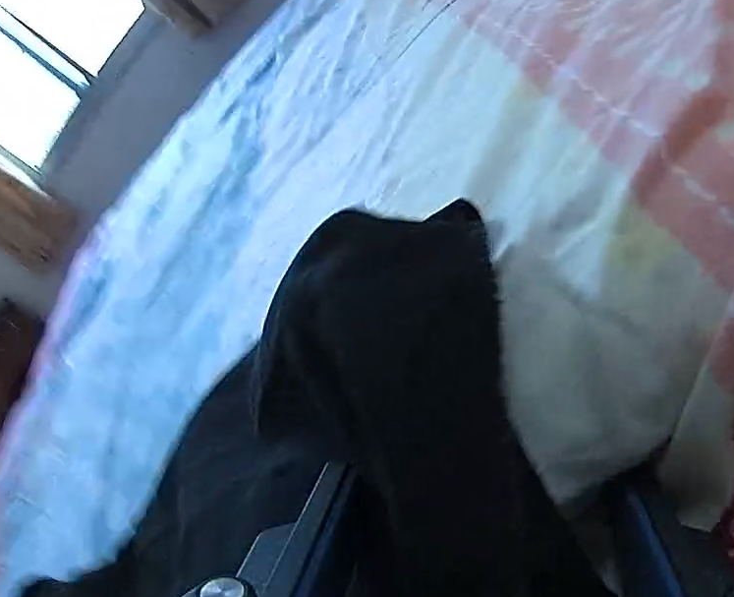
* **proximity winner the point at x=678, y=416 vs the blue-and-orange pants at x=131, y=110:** not in frame
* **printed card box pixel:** not in this picture
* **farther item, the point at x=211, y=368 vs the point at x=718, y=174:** point at x=211, y=368
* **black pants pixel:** x=397, y=350
